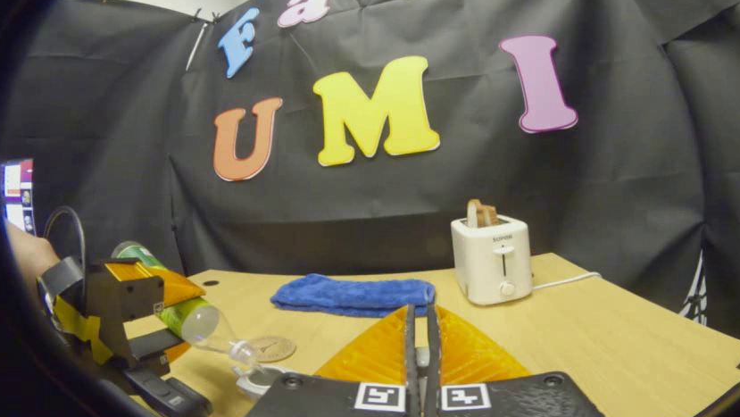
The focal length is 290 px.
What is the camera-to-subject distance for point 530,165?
1.960ft

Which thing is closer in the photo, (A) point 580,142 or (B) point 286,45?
(A) point 580,142

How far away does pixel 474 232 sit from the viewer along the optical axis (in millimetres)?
457

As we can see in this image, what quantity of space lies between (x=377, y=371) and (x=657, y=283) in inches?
32.53

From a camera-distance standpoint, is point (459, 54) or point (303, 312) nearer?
point (303, 312)

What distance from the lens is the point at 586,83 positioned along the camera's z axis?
490mm

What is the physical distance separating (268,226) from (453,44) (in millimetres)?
813

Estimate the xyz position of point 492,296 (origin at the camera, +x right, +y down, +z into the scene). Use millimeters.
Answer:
(205, 180, 449)

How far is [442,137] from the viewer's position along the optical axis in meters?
0.679

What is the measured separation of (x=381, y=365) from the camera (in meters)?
0.091

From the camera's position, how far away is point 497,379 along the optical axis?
73mm

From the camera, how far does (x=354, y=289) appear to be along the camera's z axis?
590 millimetres

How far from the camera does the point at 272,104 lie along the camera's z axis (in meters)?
0.861

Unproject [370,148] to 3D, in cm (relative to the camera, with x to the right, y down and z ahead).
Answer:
(0.0, -18.0, 74.9)

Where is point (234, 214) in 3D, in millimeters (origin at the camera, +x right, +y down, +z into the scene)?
(-457, 34, 885)

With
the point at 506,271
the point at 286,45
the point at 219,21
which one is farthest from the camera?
the point at 219,21

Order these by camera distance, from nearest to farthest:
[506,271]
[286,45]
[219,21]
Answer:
[506,271] → [286,45] → [219,21]

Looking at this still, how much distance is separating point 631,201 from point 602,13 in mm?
617

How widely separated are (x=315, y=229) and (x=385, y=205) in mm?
217

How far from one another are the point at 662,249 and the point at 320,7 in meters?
1.429

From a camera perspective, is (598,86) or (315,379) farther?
(598,86)

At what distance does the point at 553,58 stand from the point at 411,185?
1.765 feet

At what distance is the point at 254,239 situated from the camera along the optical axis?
0.862 m
